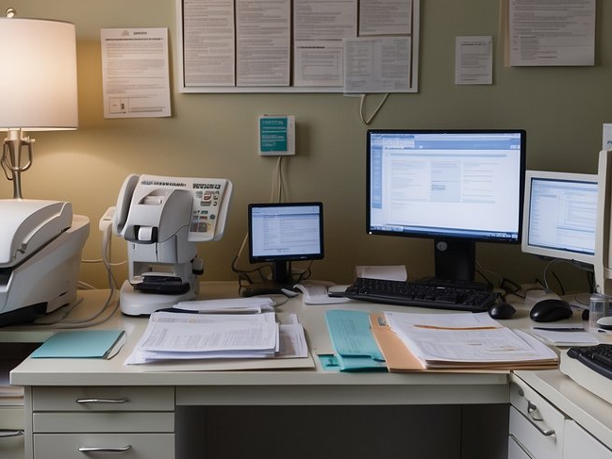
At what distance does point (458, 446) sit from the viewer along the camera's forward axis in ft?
9.12

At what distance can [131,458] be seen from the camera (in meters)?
2.00

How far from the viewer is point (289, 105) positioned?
2814 millimetres

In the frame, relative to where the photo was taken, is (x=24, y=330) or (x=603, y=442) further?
(x=24, y=330)

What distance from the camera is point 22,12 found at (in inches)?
108

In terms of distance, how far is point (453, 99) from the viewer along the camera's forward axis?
2825 millimetres

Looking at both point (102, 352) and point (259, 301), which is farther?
point (259, 301)

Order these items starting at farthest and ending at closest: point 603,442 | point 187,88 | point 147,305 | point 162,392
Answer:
point 187,88 > point 147,305 > point 162,392 > point 603,442

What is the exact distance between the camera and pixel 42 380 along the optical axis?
6.26 ft

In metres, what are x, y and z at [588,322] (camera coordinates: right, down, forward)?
(0.75, 0.25, 2.31)

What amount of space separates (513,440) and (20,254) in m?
1.26

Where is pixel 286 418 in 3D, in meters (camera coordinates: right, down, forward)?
(-0.06, 0.61, 2.78)

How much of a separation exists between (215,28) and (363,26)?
0.47m

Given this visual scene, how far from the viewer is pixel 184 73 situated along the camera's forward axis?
2.78 metres

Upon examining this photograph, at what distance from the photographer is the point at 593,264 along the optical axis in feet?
7.67

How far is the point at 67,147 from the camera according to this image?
2.79m

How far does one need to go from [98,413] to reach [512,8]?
180 centimetres

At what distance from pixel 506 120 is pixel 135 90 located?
120 cm

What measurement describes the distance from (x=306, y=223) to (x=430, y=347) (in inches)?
31.3

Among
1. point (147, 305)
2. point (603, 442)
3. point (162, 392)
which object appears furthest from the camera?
point (147, 305)

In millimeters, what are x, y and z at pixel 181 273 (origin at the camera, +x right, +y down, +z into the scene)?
(-353, 126, 2444)

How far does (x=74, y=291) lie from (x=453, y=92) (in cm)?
134

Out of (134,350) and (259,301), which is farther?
(259,301)
